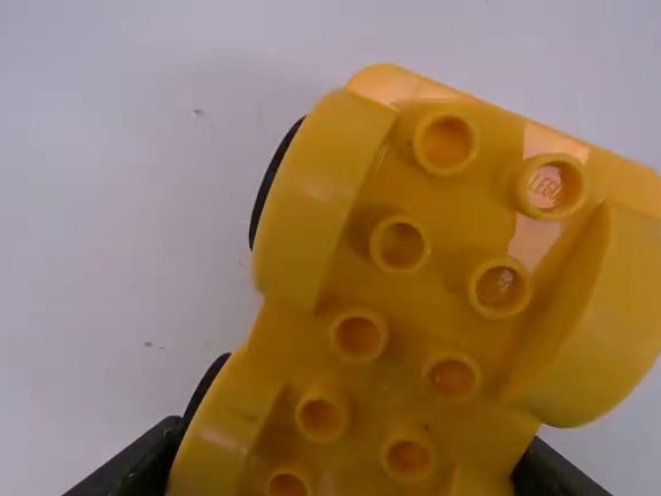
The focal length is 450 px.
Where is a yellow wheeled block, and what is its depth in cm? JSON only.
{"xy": [471, 270], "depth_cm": 6.8}
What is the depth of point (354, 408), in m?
0.076
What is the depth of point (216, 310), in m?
0.136
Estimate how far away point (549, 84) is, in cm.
11.5
